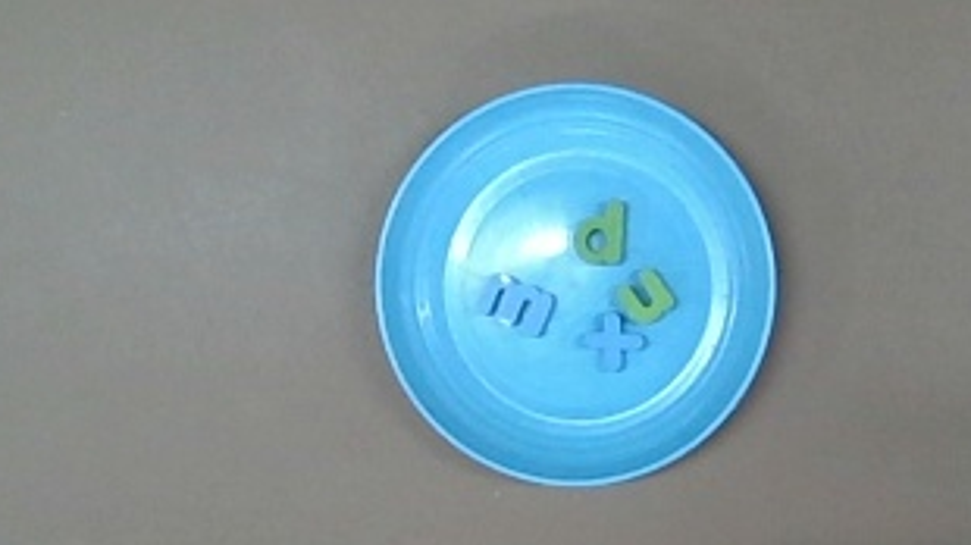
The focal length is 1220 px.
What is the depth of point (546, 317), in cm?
62.3
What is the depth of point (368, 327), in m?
0.63
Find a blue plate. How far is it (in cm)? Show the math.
Position in the image: (574, 255)
Opposite edges: (377, 285), (775, 285)
Size in pixels = 775 − 377 = 398 px
Physical size ≈ 19.9 cm
Depth = focal length × physical size / size in pixels = 1220 × 19.9 / 398 = 61.0 cm
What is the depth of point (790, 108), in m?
0.61
